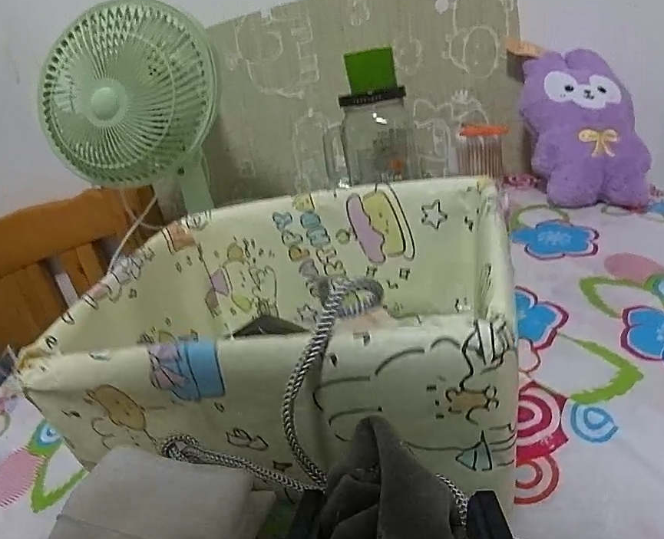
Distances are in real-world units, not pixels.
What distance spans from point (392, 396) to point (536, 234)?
0.335 meters

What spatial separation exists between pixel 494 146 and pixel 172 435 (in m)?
0.479

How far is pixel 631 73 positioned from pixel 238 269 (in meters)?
0.561

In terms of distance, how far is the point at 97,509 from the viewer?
0.116 m

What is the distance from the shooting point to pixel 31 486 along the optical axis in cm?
24.4

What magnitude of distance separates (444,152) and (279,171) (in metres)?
0.233

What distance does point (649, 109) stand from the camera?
516 millimetres

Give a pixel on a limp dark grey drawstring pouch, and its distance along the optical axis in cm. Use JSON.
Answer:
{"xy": [394, 520], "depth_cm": 8.6}

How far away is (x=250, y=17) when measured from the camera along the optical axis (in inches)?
23.13

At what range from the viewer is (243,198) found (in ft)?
2.310

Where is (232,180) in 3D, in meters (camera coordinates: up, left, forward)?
(0.138, 0.150, 0.696)

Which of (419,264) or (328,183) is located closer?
(419,264)

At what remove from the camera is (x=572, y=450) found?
0.179 metres

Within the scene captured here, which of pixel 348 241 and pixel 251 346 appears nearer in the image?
pixel 251 346

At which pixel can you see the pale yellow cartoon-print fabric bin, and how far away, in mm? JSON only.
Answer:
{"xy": [334, 360], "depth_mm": 123}

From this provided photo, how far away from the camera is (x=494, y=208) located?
0.633 feet

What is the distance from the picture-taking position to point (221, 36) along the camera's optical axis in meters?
0.606

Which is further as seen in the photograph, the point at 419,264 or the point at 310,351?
the point at 419,264

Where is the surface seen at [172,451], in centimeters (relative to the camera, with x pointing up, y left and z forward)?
(-6.3, 6.0, 15.7)
